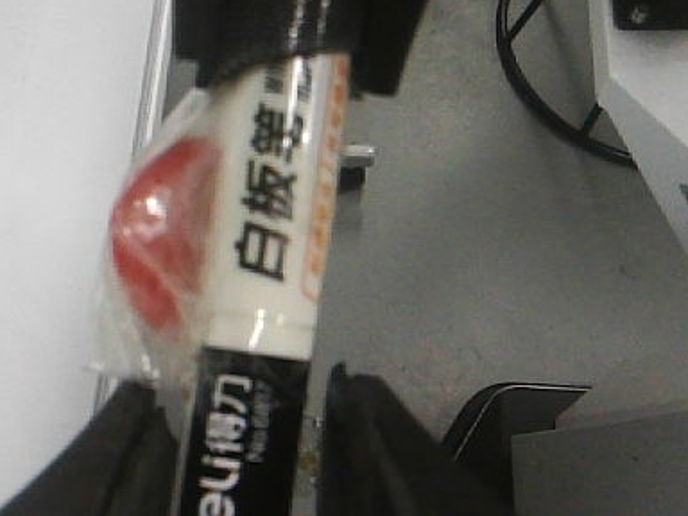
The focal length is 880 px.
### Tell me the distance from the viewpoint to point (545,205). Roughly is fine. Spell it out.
one hundred twenty-eight centimetres

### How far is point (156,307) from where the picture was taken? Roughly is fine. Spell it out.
eleven centimetres

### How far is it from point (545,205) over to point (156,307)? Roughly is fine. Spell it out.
one hundred twenty-two centimetres

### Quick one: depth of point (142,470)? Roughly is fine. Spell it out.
ten centimetres

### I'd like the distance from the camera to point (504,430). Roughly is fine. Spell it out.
one hundred one centimetres

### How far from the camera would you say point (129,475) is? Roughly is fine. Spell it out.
nine centimetres

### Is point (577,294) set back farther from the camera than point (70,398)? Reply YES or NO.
YES

